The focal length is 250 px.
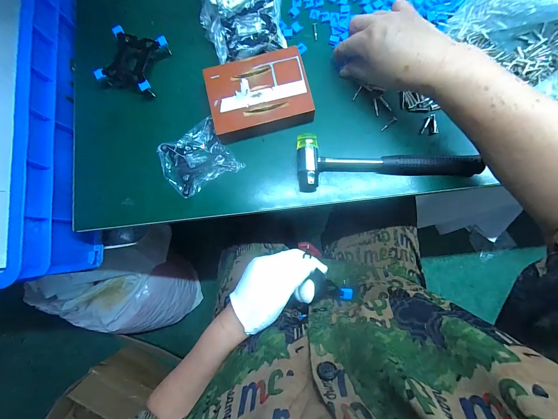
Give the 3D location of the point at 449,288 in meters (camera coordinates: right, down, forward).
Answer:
(0.706, 0.325, 1.040)

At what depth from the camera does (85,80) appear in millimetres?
397

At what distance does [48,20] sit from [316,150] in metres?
0.461

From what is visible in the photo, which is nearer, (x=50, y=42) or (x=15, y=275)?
(x=15, y=275)

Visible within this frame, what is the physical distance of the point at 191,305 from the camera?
3.503ft

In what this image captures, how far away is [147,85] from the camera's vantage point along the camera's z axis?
374mm

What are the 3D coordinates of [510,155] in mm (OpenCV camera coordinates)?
(237, -55, 257)

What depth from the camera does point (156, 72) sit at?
387mm

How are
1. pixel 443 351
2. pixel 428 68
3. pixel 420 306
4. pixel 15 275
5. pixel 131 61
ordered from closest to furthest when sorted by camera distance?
pixel 443 351 → pixel 420 306 → pixel 428 68 → pixel 15 275 → pixel 131 61

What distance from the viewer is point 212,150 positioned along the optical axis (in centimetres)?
37.0

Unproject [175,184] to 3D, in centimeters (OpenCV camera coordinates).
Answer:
(-14.8, -3.6, 36.2)

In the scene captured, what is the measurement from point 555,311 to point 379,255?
0.290m

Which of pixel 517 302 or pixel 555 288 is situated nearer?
pixel 555 288

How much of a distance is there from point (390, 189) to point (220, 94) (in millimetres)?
271

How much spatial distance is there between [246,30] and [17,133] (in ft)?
1.098

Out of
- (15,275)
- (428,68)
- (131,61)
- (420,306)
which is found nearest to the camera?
(420,306)

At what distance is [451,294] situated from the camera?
3.390 feet

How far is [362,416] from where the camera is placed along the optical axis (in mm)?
177

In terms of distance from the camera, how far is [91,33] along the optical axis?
0.417 meters

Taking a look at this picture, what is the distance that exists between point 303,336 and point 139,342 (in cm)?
114.0

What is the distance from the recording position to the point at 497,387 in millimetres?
157

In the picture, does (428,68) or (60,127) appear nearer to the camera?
(428,68)

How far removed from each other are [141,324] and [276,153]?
0.832 metres
